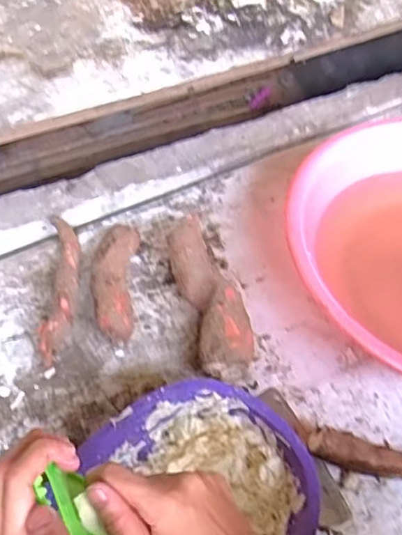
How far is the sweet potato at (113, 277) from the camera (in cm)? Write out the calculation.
Endpoints: (120, 224), (113, 342)
True size ~ 15.6 cm
Apparent size = sqrt((120 - 113)**2 + (342 - 224)**2) = 118 px
Focal length ~ 540 px
Depth = focal length * true size / apparent size = 540 * 15.6 / 118 = 71.4 cm
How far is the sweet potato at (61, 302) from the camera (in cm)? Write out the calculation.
Endpoints: (69, 224), (48, 368)
True size ~ 19.5 cm
Apparent size = sqrt((69 - 48)**2 + (368 - 224)**2) = 146 px
Depth = focal length * true size / apparent size = 540 * 19.5 / 146 = 72.1 cm
